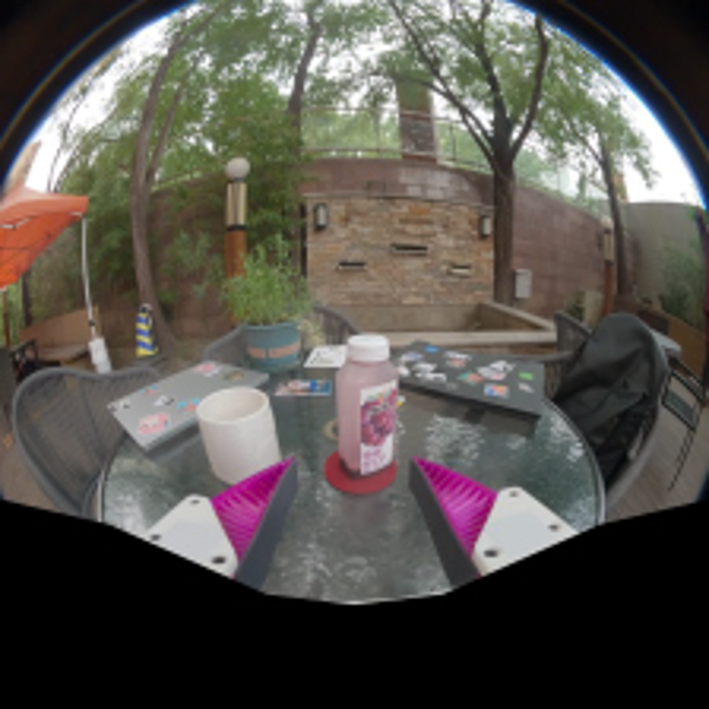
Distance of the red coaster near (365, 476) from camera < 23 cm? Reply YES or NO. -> NO
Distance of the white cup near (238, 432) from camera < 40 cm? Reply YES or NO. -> YES
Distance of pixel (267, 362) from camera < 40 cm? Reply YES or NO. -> NO
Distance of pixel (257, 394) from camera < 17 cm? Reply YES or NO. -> NO
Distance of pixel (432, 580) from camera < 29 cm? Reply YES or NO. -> YES
